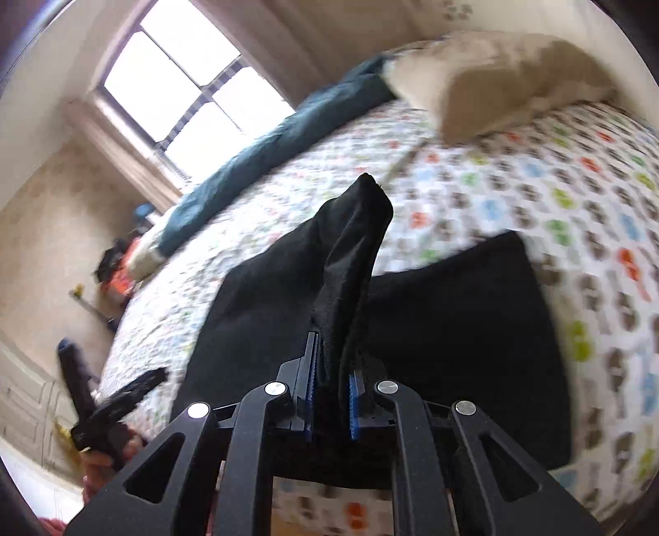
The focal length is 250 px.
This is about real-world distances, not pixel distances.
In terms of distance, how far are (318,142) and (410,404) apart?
78.3cm

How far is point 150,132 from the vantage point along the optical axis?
5.191ft

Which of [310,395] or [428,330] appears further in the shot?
[428,330]

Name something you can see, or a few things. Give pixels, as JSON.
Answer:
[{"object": "black pants", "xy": [350, 256]}]

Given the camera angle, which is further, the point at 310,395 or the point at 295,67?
the point at 295,67

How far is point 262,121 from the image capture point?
5.115ft

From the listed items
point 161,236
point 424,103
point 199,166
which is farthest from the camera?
point 199,166

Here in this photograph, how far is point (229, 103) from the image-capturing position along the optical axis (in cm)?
143.3

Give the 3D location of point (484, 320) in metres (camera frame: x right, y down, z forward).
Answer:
(0.099, 0.029, 0.143)

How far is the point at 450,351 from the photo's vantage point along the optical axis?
150mm

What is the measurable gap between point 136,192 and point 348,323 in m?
2.743

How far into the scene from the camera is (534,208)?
0.176 m

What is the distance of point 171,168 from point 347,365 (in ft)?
8.369

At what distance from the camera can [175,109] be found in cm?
143.7

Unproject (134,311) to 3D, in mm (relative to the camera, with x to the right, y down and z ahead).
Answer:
(-1026, 180, 994)

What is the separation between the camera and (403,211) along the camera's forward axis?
29.7 cm

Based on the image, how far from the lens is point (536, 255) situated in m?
0.156

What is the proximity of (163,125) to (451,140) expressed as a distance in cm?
237.3
